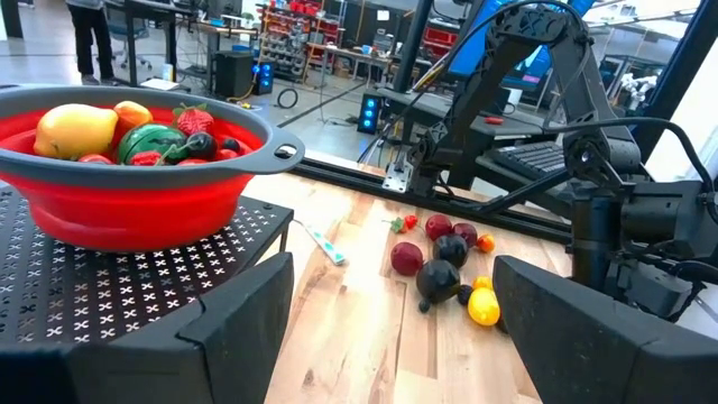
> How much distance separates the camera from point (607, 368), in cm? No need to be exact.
6 centimetres.
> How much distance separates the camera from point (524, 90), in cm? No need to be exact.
134 centimetres.
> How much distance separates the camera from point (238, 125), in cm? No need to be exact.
33 centimetres.
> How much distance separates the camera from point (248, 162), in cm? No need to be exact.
23 centimetres.
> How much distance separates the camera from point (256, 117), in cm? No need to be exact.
32 centimetres.
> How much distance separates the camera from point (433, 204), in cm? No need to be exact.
73 centimetres.
